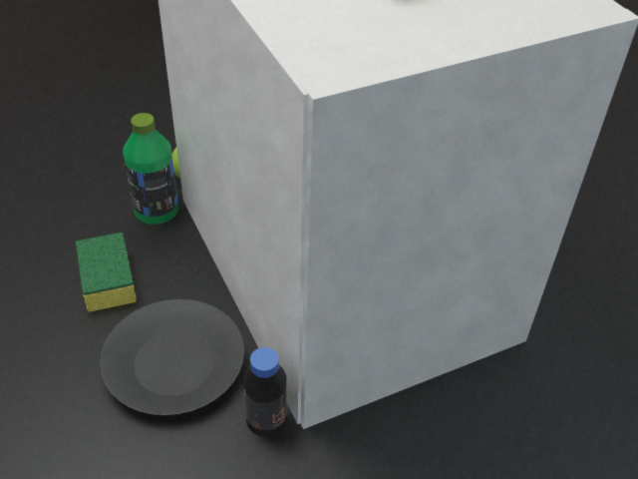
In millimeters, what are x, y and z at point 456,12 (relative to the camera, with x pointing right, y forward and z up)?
(119, 681, 197)

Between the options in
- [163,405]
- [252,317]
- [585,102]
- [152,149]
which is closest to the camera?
[585,102]

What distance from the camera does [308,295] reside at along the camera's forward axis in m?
0.741

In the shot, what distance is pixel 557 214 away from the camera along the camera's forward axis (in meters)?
0.837

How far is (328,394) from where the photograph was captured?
0.879 m

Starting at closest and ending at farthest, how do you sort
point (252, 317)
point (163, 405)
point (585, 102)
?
point (585, 102)
point (163, 405)
point (252, 317)

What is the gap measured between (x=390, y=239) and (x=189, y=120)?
0.359m

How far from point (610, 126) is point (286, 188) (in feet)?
2.776

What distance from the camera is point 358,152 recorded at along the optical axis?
0.641m

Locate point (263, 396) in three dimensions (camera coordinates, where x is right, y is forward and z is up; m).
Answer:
(-0.059, 0.840, -0.168)

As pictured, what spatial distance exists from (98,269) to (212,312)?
0.530 ft

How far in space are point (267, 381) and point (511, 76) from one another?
400 millimetres

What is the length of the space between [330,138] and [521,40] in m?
0.184

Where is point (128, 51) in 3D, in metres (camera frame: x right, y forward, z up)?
(-0.355, 1.458, 0.349)

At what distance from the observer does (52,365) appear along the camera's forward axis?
3.145 feet

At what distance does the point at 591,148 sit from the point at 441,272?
0.195 m

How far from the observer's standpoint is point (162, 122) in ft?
4.295

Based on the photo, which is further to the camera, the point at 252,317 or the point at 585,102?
the point at 252,317

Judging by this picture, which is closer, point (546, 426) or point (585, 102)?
point (585, 102)

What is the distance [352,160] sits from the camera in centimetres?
64.4

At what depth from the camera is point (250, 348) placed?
985 millimetres

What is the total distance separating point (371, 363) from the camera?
87.5 centimetres
